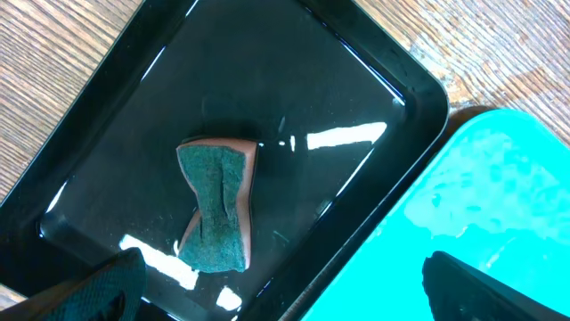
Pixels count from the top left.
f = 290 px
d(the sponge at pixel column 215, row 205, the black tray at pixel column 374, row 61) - 152 mm
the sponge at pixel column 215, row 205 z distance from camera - 194 mm
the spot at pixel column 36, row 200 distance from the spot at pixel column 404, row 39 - 286 mm
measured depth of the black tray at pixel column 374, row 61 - 210 mm
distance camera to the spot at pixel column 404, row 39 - 214 mm
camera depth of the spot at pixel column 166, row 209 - 221 mm
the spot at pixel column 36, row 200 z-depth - 197 mm
